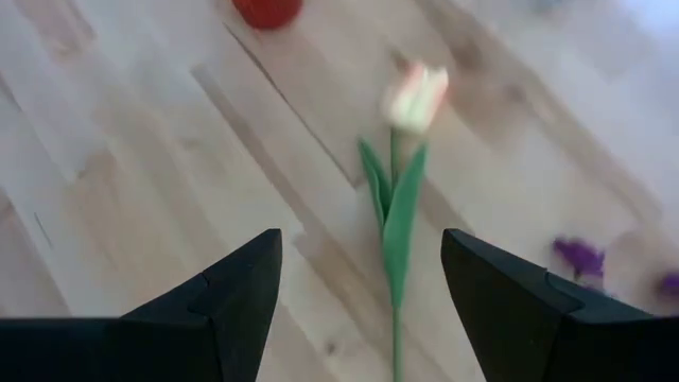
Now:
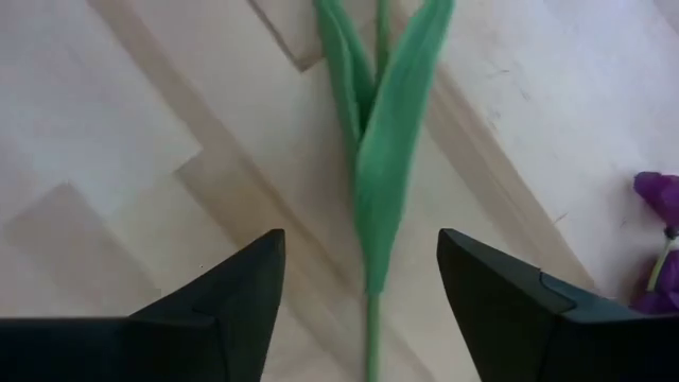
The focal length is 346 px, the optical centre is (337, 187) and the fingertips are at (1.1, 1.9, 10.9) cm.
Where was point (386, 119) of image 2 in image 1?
[396, 213]
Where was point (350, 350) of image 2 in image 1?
[387, 346]
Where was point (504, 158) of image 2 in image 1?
[470, 231]
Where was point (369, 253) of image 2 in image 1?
[392, 283]
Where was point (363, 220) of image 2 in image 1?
[388, 265]
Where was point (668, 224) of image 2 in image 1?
[576, 268]
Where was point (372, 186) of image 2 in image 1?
[391, 243]
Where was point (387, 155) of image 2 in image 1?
[398, 228]
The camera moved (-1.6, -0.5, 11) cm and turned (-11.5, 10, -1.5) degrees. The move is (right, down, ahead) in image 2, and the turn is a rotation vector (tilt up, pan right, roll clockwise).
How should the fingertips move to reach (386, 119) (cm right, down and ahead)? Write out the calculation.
In image 1: (396, 213)
Lens distortion: small
Without the rotation = (396, 213) rotated by (11.5, -10, 1.5) degrees = (335, 144)
Parallax in x = 335 − 386 = -51 px
Pixels from centre = 335 − 337 = -2 px
Depth = (focal length × move right − pixels from centre × move ahead) / parallax = (346 × (-1.6) − (-2) × 11) / (-51) = (-553.6 − (-22)) / (-51) = -531.6 / (-51) = 10.4 cm
Right of the camera = (x − centre x) × depth / focal length = (386 − 337) × 10.4 / 346 = 1.5 cm
Down from the camera = (y − centre y) × depth / focal length = (119 − 187) × 10.4 / 346 = -2.0 cm
Offset = (right, down, depth) − fingertips = (1.5, -2.0, 10.4) − (1.1, 1.9, 10.9) = (0.4, -3.9, -0.5) cm
Between the fingers? no
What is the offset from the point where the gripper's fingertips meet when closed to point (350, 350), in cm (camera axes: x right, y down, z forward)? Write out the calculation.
In image 1: (387, 346)
Lens distortion: small
Without the rotation = (387, 346) rotated by (11.5, -10, 1.5) degrees = (322, 267)
Parallax in y = 267 − 350 = -83 px
Pixels from centre = 267 − 187 = 80 px
Depth = (focal length × move down − pixels from centre × move ahead) / parallax = (346 × (-0.5) − 80 × 11) / (-83) = (-173 − 880) / (-83) = -1053 / (-83) = 12.7 cm
Right of the camera = (x − centre x) × depth / focal length = (350 − 337) × 12.7 / 346 = 0.5 cm
Down from the camera = (y − centre y) × depth / focal length = (350 − 187) × 12.7 / 346 = 6.0 cm
Offset = (right, down, depth) − fingertips = (0.5, 6.0, 12.7) − (1.1, 1.9, 10.9) = (-0.6, 4.1, 1.8) cm
Between the fingers? no
